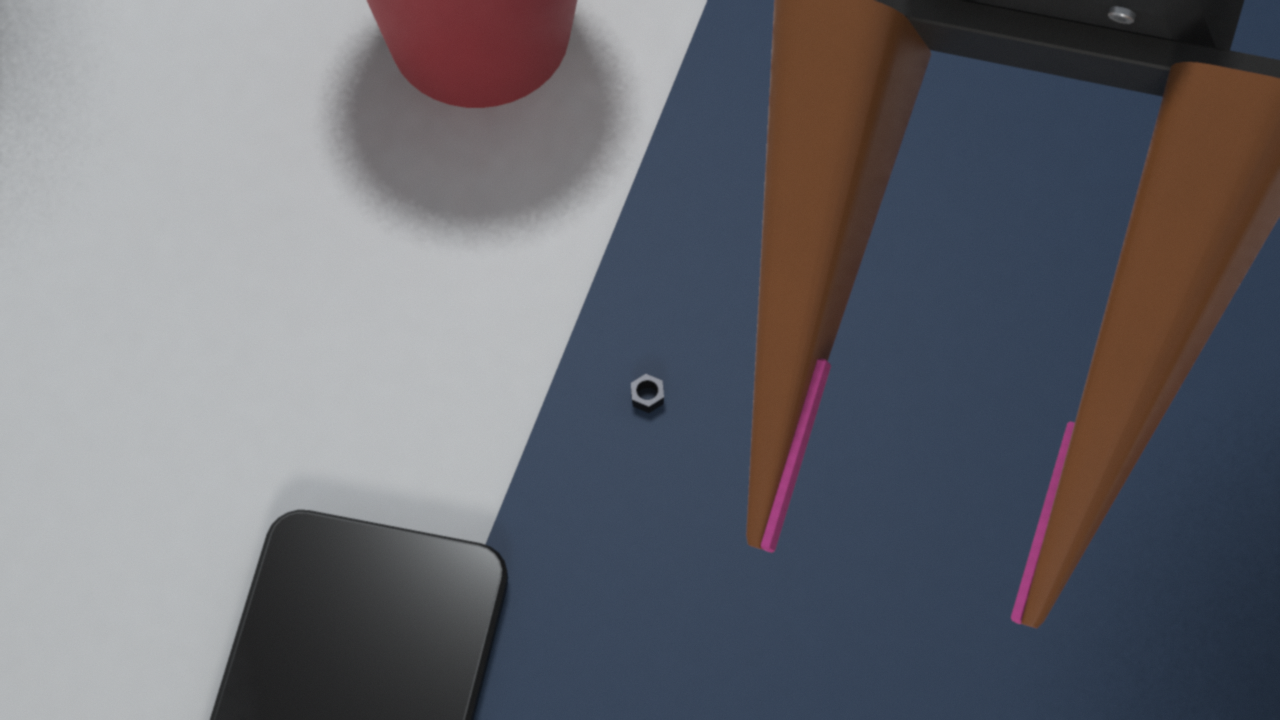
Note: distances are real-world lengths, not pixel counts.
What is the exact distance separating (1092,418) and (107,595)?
37.7 centimetres

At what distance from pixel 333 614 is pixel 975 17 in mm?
324

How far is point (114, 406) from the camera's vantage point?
0.782 m

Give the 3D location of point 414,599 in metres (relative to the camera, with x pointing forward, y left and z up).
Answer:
(0.741, 0.065, -0.069)

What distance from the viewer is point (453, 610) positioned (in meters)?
0.740

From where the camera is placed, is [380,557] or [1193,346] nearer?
[1193,346]

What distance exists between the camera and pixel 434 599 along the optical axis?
0.741m

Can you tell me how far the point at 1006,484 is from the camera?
766 millimetres

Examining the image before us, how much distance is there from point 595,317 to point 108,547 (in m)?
0.163

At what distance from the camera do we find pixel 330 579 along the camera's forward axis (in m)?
0.745

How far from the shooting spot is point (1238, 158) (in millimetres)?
461

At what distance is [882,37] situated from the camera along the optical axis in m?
0.491

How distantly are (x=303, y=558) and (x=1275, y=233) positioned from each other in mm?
319

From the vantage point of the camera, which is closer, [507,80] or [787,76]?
[787,76]

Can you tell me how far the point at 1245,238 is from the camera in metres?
0.466

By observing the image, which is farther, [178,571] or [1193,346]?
[178,571]

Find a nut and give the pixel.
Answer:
(647,383)

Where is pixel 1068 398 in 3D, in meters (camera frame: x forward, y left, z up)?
(0.779, -0.130, -0.012)
